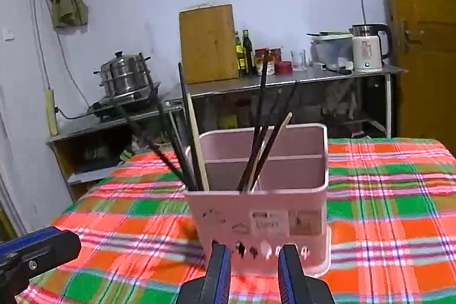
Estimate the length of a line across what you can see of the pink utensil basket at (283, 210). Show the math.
Real span ≈ 13.8 cm
Opposite edges: (188, 203), (326, 200)
Span in the image = √((326 - 188)² + (203 - 200)²) = 138 px
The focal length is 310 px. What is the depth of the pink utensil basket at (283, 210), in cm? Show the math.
Distance from the camera = focal length × real span / span in the image = 310 × 13.8 / 138 = 31.0 cm
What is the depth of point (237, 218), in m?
0.310
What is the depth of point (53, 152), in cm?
138.2
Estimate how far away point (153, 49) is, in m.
1.666
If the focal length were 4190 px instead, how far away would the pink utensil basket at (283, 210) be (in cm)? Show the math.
Distance from the camera = focal length × real span / span in the image = 4190 × 13.8 / 138 = 419.0 cm
